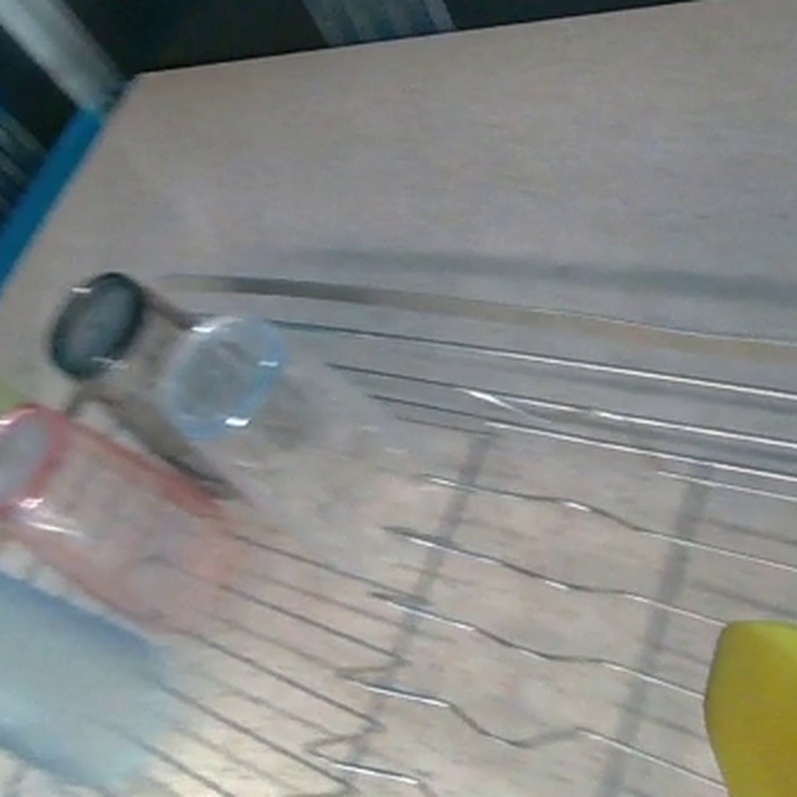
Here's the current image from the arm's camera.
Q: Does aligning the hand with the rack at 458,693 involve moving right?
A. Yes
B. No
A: A.
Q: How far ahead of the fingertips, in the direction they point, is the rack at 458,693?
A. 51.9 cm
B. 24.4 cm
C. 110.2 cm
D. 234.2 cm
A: B.
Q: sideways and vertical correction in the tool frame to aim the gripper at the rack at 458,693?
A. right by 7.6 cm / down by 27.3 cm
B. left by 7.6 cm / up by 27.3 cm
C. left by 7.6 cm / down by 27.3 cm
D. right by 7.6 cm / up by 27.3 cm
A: A.
